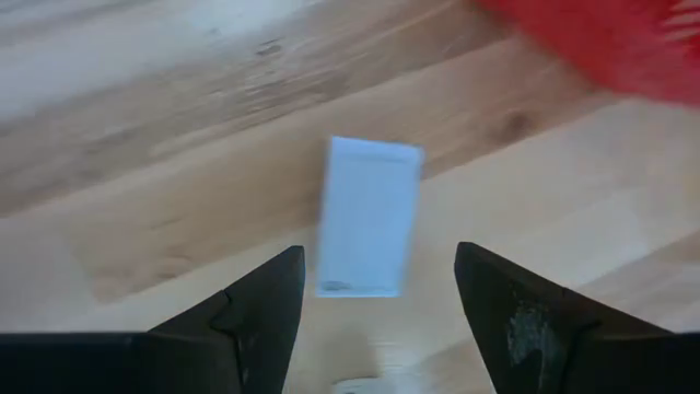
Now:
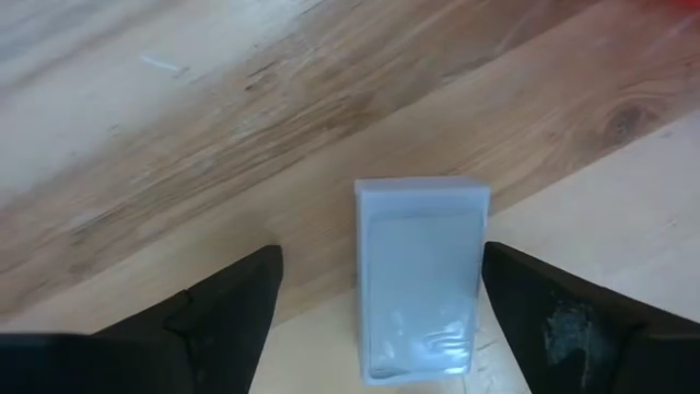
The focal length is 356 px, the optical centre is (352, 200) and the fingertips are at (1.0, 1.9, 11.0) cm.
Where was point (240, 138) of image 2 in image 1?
[246, 89]
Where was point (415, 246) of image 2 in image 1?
[367, 184]
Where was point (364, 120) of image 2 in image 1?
[342, 91]
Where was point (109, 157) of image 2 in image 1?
[141, 86]
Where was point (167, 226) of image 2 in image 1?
[176, 148]
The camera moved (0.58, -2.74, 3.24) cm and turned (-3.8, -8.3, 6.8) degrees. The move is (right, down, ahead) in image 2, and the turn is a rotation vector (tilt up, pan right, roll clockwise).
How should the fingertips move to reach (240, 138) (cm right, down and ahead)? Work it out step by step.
Match in image 1: (246, 89)
Lens distortion: small
Without the rotation = (246, 89) rotated by (3.8, 8.3, -6.8) degrees = (285, 77)
Disparity in y = 77 - 138 = -61 px
Pixels from centre = 77 - 200 = -123 px
Depth = (focal length * move down - pixels from centre * move ahead) / disparity = (356 * (-2.74) - (-123) * 3.24) / (-61) = (-975.44 - (-398.52)) / (-61) = -576.92 / (-61) = 9.5 cm
Right of the camera = (x - centre x) * depth / focal length = (240 - 352) * 9.5 / 356 = -3.0 cm
Down from the camera = (y - centre y) * depth / focal length = (138 - 200) * 9.5 / 356 = -1.7 cm
Offset = (right, down, depth) - fingertips = (-3.0, -1.7, 9.5) - (1.0, 1.9, 11.0) = (-4.0, -3.6, -1.5) cm
If I closed now, would that point be between the fingertips? no
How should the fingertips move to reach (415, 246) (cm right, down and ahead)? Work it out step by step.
Match in image 1: (367, 184)
Lens distortion: small
Without the rotation = (367, 184) rotated by (3.8, 8.3, -6.8) degrees = (416, 155)
Disparity in y = 155 - 246 = -91 px
Pixels from centre = 155 - 200 = -45 px
Depth = (focal length * move down - pixels from centre * move ahead) / disparity = (356 * (-2.74) - (-45) * 3.24) / (-91) = (-975.44 - (-145.8)) / (-91) = -829.64 / (-91) = 9.1 cm
Right of the camera = (x - centre x) * depth / focal length = (415 - 352) * 9.1 / 356 = 1.6 cm
Down from the camera = (y - centre y) * depth / focal length = (246 - 200) * 9.1 / 356 = 1.2 cm
Offset = (right, down, depth) - fingertips = (1.6, 1.2, 9.1) - (1.0, 1.9, 11.0) = (0.6, -0.7, -1.9) cm
If I closed now, would that point be between the fingertips? maybe
